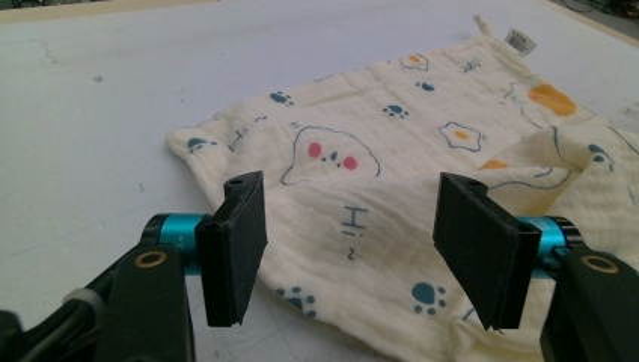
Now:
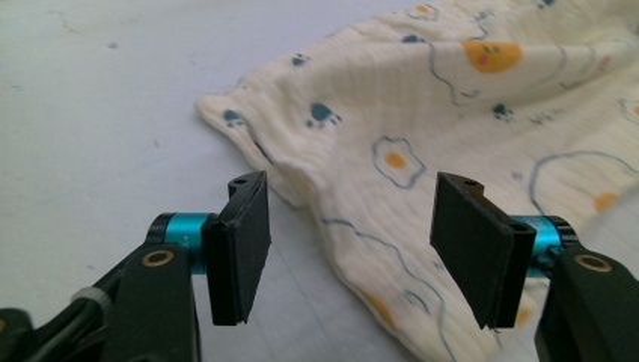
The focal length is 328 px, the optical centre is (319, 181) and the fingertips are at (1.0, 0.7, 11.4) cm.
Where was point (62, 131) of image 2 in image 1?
[40, 172]
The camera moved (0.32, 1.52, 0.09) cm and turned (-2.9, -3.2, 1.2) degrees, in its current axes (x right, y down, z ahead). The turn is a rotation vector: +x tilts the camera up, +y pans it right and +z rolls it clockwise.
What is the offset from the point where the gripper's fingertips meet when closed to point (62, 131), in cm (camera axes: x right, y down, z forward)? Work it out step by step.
Match in image 1: (40, 172)
Lens distortion: small
With the camera's turn undone = (40, 172) rotated by (2.9, 3.2, -1.2) degrees = (69, 162)
Disparity in y = 162 − 131 = 31 px
Pixels from centre = 162 − 181 = -19 px
Depth = (focal length × move down − pixels from centre × move ahead) / disparity = (328 × 1.52 − (-19) × 0.09) / 31 = (498.56 − (-1.71)) / 31 = 500.27 / 31 = 16.1 cm
Right of the camera = (x − centre x) × depth / focal length = (62 − 319) × 16.1 / 328 = -12.6 cm
Down from the camera = (y − centre y) × depth / focal length = (131 − 181) × 16.1 / 328 = -2.5 cm
From the fingertips = (right, down, depth) − fingertips = (-12.6, -2.5, 16.1) − (1.0, 0.7, 11.4) = (-13.6, -3.2, 4.7) cm
Would the fingertips close on that exact spot? no
